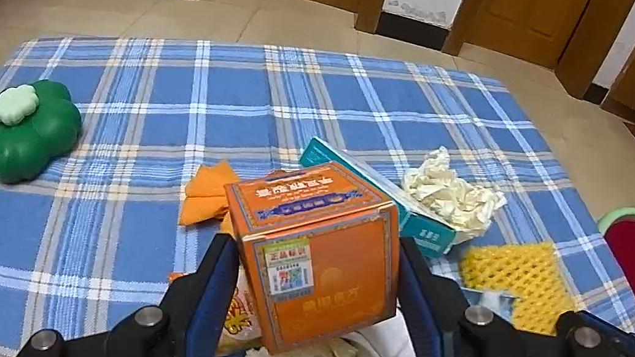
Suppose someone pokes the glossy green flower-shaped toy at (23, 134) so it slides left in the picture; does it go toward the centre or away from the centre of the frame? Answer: Away from the centre
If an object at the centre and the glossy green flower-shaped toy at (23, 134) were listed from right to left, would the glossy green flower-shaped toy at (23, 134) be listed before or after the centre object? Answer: After
